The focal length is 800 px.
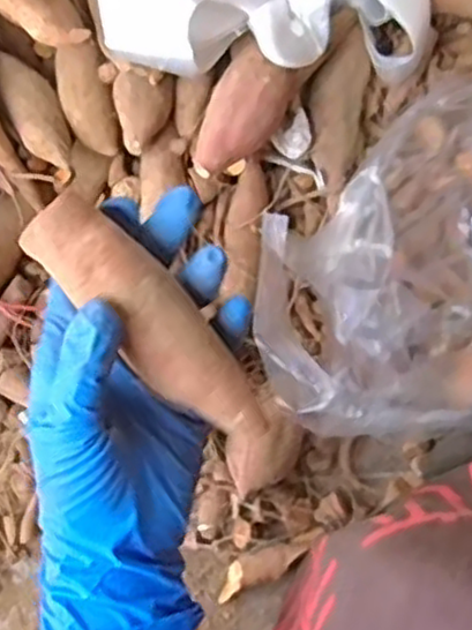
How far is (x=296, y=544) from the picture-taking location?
48.9 centimetres

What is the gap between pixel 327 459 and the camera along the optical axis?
50.1cm

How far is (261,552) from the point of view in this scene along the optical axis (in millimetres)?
482

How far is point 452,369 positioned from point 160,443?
0.667ft

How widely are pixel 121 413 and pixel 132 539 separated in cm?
5.0

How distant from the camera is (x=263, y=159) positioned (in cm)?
50.5

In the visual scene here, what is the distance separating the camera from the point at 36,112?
461mm

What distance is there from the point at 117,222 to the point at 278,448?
0.627 feet

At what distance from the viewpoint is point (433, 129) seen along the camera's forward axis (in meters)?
0.518

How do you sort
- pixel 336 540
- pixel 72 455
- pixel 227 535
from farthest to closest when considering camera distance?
1. pixel 227 535
2. pixel 336 540
3. pixel 72 455

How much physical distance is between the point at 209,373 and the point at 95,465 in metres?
0.058

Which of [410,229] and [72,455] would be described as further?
[410,229]

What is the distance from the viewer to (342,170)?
497mm

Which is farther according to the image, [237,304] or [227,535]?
[227,535]

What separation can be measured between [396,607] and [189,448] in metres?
0.109

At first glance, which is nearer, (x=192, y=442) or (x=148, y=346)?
(x=148, y=346)

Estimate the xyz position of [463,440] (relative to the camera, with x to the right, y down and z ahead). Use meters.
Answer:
(0.118, 0.065, 0.442)

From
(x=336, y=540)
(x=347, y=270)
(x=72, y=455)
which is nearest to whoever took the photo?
(x=72, y=455)

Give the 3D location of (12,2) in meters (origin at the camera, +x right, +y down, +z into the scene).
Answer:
(-0.122, -0.170, 0.416)

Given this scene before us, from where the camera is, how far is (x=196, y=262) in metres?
0.328

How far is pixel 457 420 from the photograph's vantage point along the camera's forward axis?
454 millimetres

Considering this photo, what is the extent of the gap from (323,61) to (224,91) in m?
0.080

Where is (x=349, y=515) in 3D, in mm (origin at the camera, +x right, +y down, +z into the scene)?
(66, 119, 495)
